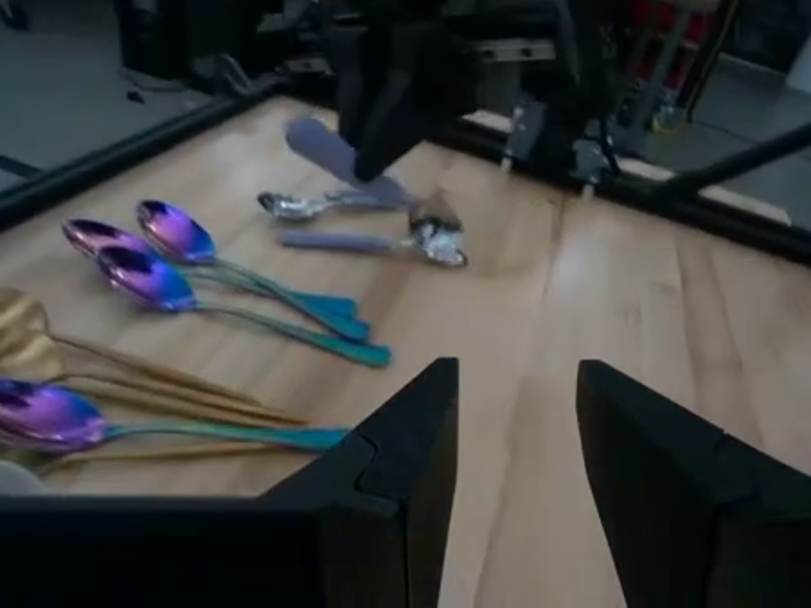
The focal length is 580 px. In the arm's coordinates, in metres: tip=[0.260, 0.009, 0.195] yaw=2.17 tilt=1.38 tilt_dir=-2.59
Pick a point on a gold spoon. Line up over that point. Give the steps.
Gold spoon: at (4, 308)
Going straight down, the gripper lands: below the picture
Offset right in the picture: about -0.247 m
Offset up in the picture: about 0.198 m
Picture right, in the arm's axes = (cos(yaw), sin(yaw)) = (cos(2.17), sin(2.17)) = (-0.564, 0.826)
Picture up, in the arm's axes = (-sin(yaw), cos(yaw)) = (-0.826, -0.564)
Move = offset right * picture right + offset up * picture up = -0.247 * (-0.564, 0.826) + 0.198 * (-0.826, -0.564) = (-0.024, -0.316) m
Goal = tip + move = (0.260, 0.009) + (-0.024, -0.316) = (0.236, -0.307) m
Distance to move = sqrt((-0.024)^2 + (-0.316)^2) = 0.317 m
Lined up already (within 0.02 m)? 0.317 >= 0.02, so no
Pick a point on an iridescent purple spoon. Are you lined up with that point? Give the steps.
Iridescent purple spoon: at (139, 272)
Going straight down, the gripper lands: below the picture
Offset right in the picture: about -0.193 m
Offset up in the picture: about 0.247 m
Picture right, in the arm's axes = (cos(yaw), sin(yaw)) = (cos(2.17), sin(2.17)) = (-0.564, 0.826)
Picture up, in the arm's axes = (-sin(yaw), cos(yaw)) = (-0.826, -0.564)
Move = offset right * picture right + offset up * picture up = -0.193 * (-0.564, 0.826) + 0.247 * (-0.826, -0.564) = (-0.095, -0.299) m
Goal = tip + move = (0.260, 0.009) + (-0.095, -0.299) = (0.165, -0.290) m
Distance to move = sqrt((-0.095)^2 + (-0.299)^2) = 0.314 m
Lined up (within 0.02 m)? 0.314 >= 0.02, so no
